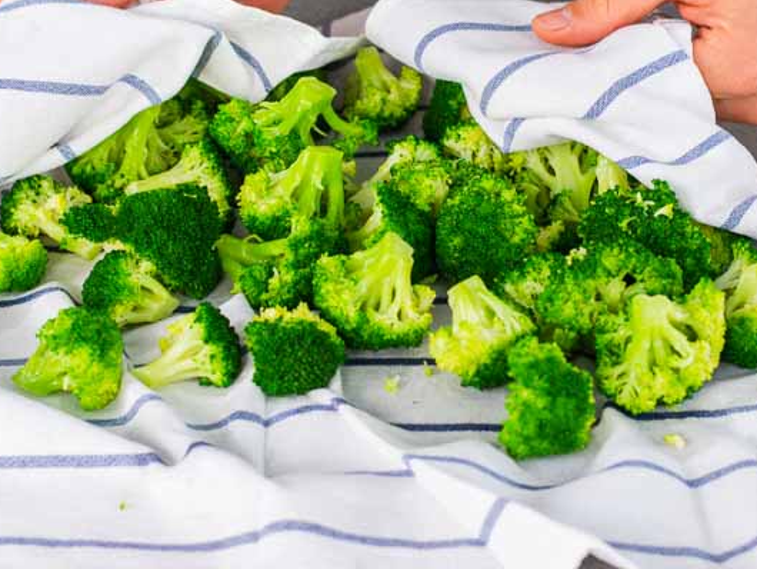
Please tell me how long the broccoli at x=283, y=127 is. Use mm.
65 millimeters
Tell me the distance from the camera to the broccoli at x=283, y=127. Use mm.
754 millimeters
